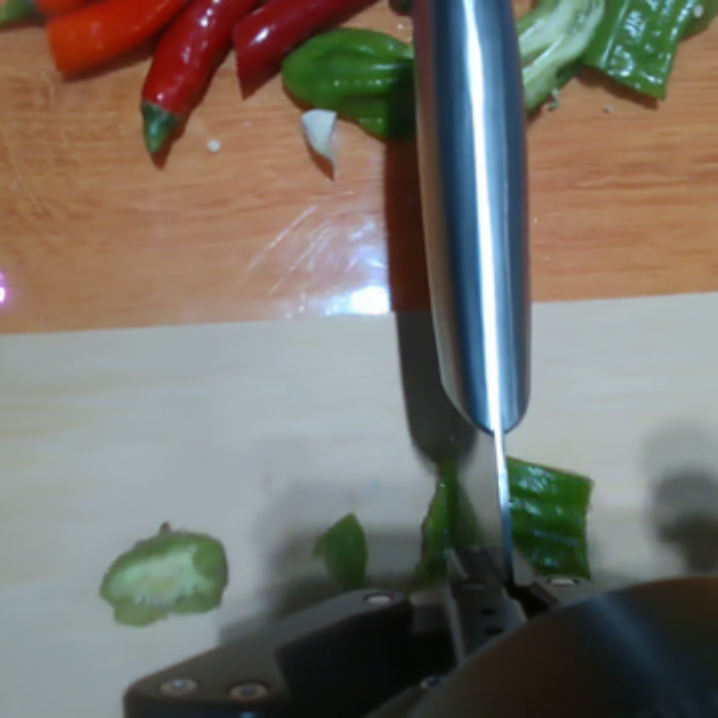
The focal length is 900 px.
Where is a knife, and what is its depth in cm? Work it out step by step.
Position in the image: (471, 146)
Opposite edges: (430, 293), (528, 290)
Apparent size = √((528 − 430)² + (293 − 290)²) = 98 px
True size ≈ 2.1 cm
Depth = focal length × true size ÷ apparent size = 900 × 2.1 ÷ 98 = 19.3 cm
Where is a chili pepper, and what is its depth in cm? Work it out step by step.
Position in the image: (192, 48)
Opposite edges: (157, 48), (210, 80)
Apparent size = √((210 − 157)² + (80 − 48)²) = 62 px
True size ≈ 1.9 cm
Depth = focal length × true size ÷ apparent size = 900 × 1.9 ÷ 62 = 27.6 cm
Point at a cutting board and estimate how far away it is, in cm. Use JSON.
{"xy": [228, 429], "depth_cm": 27.6}
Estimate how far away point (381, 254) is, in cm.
29.7
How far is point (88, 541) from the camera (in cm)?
27.3
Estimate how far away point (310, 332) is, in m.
0.280
